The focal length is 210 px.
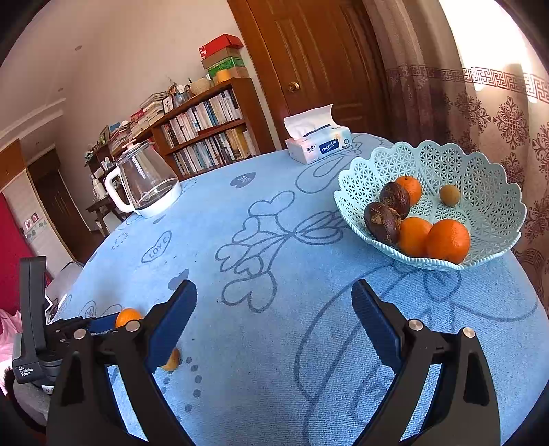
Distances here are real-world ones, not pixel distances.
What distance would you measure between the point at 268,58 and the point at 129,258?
4.432 ft

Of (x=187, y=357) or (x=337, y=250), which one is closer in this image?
(x=187, y=357)

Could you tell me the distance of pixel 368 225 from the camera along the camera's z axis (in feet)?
0.551

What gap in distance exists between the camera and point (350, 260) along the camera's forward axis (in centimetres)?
19.5

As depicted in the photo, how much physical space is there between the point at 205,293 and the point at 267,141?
1.258 meters

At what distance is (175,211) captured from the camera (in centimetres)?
44.5

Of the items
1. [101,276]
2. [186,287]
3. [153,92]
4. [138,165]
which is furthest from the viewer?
[153,92]

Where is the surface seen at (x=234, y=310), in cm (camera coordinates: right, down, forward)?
(-3.7, 8.3, 19.1)

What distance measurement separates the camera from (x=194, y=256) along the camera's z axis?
29.0cm

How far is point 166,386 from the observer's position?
0.426ft

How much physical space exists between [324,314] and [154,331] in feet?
0.433

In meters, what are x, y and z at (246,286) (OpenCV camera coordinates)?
(-0.027, 0.064, 0.213)

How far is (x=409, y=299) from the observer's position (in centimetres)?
13.8

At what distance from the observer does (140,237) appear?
0.404 m

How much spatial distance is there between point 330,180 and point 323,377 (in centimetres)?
28.8

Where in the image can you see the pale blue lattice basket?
(480,178)

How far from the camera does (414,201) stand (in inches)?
8.05

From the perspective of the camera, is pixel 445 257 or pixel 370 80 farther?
pixel 370 80
